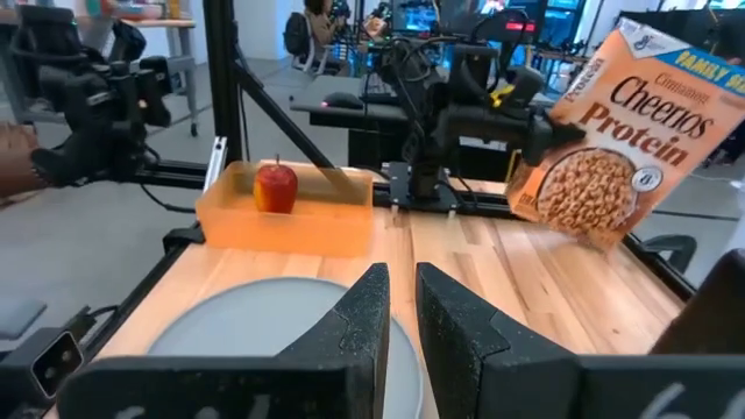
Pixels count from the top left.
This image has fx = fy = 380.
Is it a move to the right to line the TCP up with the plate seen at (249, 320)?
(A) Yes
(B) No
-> B
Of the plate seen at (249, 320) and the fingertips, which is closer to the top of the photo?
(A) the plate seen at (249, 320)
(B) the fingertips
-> B
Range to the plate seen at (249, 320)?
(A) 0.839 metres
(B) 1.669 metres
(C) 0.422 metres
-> C
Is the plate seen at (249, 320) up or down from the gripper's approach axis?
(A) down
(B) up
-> A
